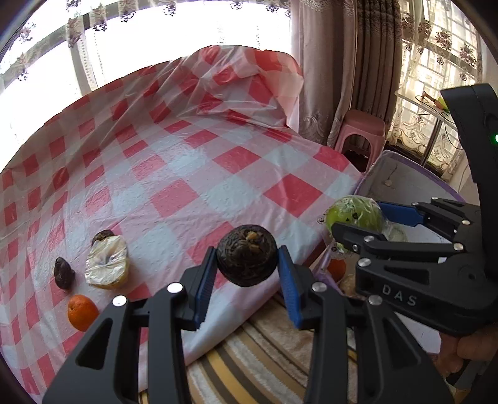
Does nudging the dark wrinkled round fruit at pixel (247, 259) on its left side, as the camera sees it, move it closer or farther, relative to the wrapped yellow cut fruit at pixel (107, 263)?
farther
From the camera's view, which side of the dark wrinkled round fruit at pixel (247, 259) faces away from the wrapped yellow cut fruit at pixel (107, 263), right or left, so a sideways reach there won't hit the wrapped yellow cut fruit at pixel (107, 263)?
right
